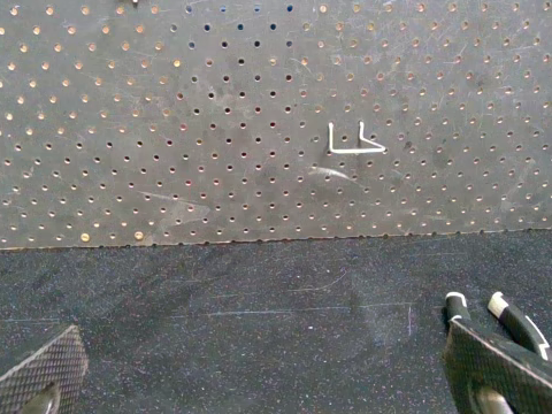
The photo places the surface at x=500, y=151 at a depth of 14.3 inches.
The photo places the surface at x=105, y=18 at a depth of 10.9 inches.
The photo places the surface at x=396, y=366 at a depth of 10.2 inches.
The photo places the surface at x=504, y=21 at a depth of 12.3 inches.
The photo places the surface at x=353, y=359 at a depth of 10.3 inches.
The photo places the surface at x=199, y=329 at a depth of 11.0 inches.
In this image, the depth of the surface at x=67, y=247 is roughly 14.1 inches.
